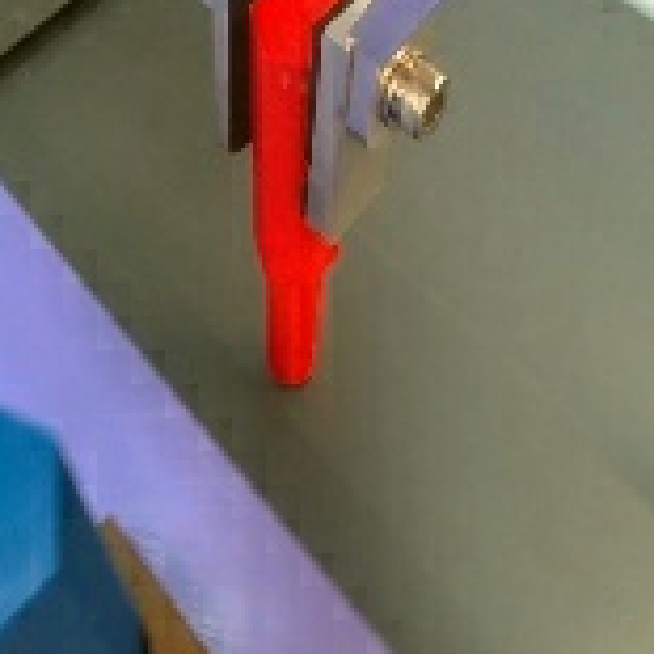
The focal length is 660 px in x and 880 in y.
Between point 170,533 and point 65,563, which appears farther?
point 170,533

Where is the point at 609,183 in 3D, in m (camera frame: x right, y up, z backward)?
(0.103, 0.040, -0.252)

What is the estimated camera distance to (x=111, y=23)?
28.0cm

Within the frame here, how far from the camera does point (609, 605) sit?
0.188 meters

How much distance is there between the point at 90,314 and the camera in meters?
0.152

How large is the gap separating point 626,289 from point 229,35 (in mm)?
156

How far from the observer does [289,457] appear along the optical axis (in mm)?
199

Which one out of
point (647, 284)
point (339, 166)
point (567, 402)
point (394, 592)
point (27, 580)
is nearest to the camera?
point (27, 580)

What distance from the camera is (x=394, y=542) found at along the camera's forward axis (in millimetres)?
191

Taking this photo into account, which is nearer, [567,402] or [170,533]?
[170,533]

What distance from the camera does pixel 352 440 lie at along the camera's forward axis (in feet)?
0.666

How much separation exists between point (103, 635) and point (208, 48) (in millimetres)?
226

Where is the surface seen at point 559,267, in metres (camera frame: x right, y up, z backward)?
(0.078, 0.015, -0.235)

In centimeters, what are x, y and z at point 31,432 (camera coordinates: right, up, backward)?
(-3.2, -0.9, -6.9)

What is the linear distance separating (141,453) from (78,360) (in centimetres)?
2.4

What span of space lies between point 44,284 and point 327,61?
0.083 metres

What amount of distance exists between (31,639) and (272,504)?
12.8 cm

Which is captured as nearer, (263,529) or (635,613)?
(263,529)

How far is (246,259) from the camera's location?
0.751 feet

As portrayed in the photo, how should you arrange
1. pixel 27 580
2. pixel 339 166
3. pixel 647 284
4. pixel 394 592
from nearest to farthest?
pixel 27 580 < pixel 339 166 < pixel 394 592 < pixel 647 284

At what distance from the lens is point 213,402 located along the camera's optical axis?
20.5 cm

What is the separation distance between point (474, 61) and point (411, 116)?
0.174 m

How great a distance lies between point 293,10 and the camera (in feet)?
0.465
